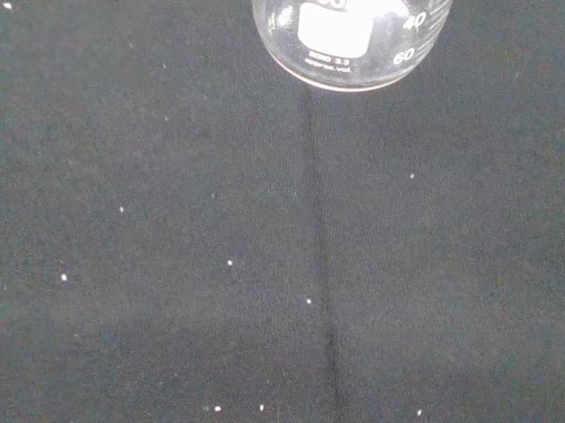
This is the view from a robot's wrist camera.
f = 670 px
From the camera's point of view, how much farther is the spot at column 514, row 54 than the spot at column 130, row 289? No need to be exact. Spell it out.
four inches

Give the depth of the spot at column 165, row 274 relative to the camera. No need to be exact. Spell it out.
ten inches

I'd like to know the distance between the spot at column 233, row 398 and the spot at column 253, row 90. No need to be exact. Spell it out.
five inches

